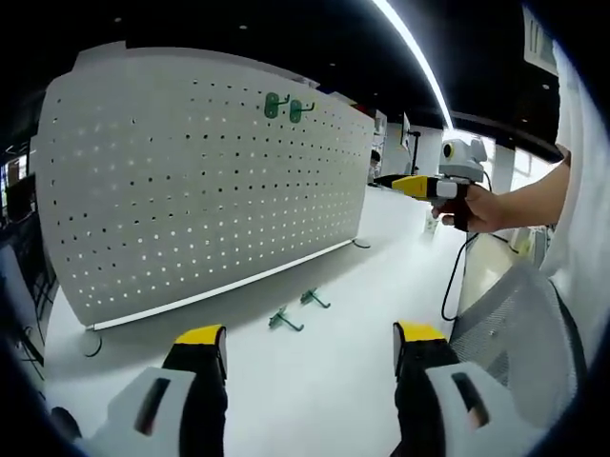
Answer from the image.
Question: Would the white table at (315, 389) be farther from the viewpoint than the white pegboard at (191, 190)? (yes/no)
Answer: no

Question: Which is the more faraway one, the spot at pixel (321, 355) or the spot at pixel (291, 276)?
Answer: the spot at pixel (291, 276)

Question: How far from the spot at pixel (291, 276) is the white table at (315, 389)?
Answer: 9.7 in

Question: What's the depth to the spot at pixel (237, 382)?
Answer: 7.0 in

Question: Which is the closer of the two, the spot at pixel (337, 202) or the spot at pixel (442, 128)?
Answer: the spot at pixel (337, 202)

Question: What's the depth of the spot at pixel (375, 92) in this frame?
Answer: 138.2 in

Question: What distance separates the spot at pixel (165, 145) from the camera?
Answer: 7.4 in

